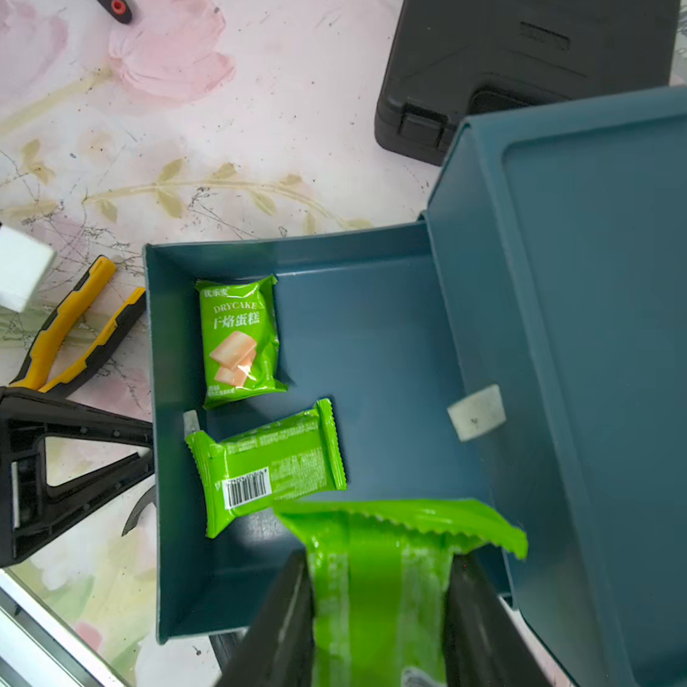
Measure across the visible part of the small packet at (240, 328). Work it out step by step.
Physical size ≈ 6.7 cm
Edge pixels: (237, 284), (245, 398)
Size in pixels = √((245 − 237)² + (398 − 284)²) = 114 px
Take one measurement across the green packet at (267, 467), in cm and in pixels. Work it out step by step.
Physical size ≈ 7.9 cm
Edge pixels: (202, 485), (339, 449)
Size in pixels = √((339 − 202)² + (485 − 449)²) = 142 px
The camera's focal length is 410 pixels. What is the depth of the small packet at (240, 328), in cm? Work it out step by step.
Distance from the camera = focal length × physical size ÷ size in pixels = 410 × 6.7 ÷ 114 = 24.1 cm
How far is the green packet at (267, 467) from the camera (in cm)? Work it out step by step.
Distance from the camera = focal length × physical size ÷ size in pixels = 410 × 7.9 ÷ 142 = 22.8 cm
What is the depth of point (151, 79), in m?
0.361
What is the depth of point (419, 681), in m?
0.080
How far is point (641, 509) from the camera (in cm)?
12.9
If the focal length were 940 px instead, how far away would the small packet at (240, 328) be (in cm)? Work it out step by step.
Distance from the camera = focal length × physical size ÷ size in pixels = 940 × 6.7 ÷ 114 = 55.2 cm
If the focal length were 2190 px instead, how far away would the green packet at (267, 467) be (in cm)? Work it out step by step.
Distance from the camera = focal length × physical size ÷ size in pixels = 2190 × 7.9 ÷ 142 = 121.8 cm
